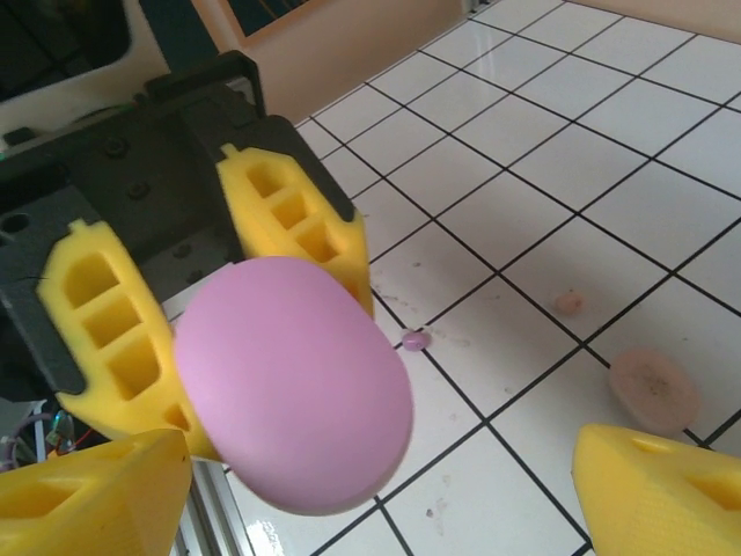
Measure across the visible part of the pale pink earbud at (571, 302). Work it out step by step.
Real size ≈ 2.4 cm
Opposite edges: (556, 311), (583, 296)
Size in the image = √((583 - 556)² + (311 - 296)²) = 31 px
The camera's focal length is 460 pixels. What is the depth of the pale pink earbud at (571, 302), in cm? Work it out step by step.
Depth = focal length × real size / size in the image = 460 × 2.4 / 31 = 35.6 cm
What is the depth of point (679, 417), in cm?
29.2
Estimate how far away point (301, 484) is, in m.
0.082
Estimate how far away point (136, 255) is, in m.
0.143
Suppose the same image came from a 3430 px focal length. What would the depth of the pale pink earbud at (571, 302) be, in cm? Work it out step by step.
Depth = focal length × real size / size in the image = 3430 × 2.4 / 31 = 265.5 cm
